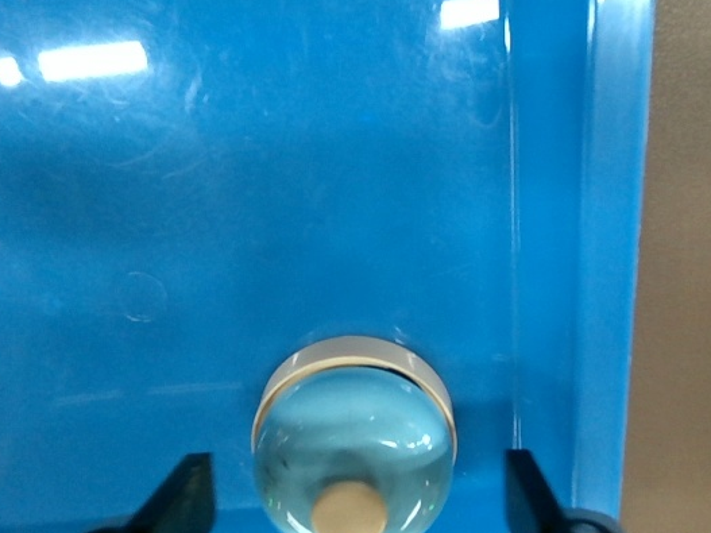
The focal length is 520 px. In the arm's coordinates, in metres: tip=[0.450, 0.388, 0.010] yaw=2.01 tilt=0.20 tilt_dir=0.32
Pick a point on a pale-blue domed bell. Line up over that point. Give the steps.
Pale-blue domed bell: at (355, 450)
Going straight down, the gripper lands at: (358, 463)
Gap right in the picture ≈ 0.002 m
Gap up in the picture ≈ 0.021 m
Picture right, in the arm's axes = (cos(yaw), sin(yaw)) = (cos(2.01), sin(2.01)) = (-0.425, 0.905)
Picture up, in the arm's axes = (-sin(yaw), cos(yaw)) = (-0.905, -0.425)
Move = gap right × picture right + gap up × picture up = 0.002 × (-0.425, 0.905) + 0.021 × (-0.905, -0.425) = (-0.020, -0.007) m
New position = tip + move = (0.450, 0.388) + (-0.020, -0.007) = (0.430, 0.381) m
Length of the move = √((-0.020)² + (-0.007)²) = 0.021 m
Lined up already (within 0.02 m)? 0.021 ≥ 0.02, so no
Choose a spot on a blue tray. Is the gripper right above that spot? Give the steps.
Blue tray: at (161, 217)
Going straight down, the gripper lands at: (358, 463)
Gap right in the picture ≈ -0.055 m
Gap up in the picture ≈ 0.078 m
Picture right, in the arm's axes = (cos(yaw), sin(yaw)) = (cos(2.01), sin(2.01)) = (-0.425, 0.905)
Picture up, in the arm's axes = (-sin(yaw), cos(yaw)) = (-0.905, -0.425)
Move = gap right × picture right + gap up × picture up = -0.055 × (-0.425, 0.905) + 0.078 × (-0.905, -0.425) = (-0.047, -0.083) m
New position = tip + move = (0.450, 0.388) + (-0.047, -0.083) = (0.403, 0.305) m
Length of the move = √((-0.047)² + (-0.083)²) = 0.095 m
Lined up (within 0.02 m)? 0.095 ≥ 0.02, so no
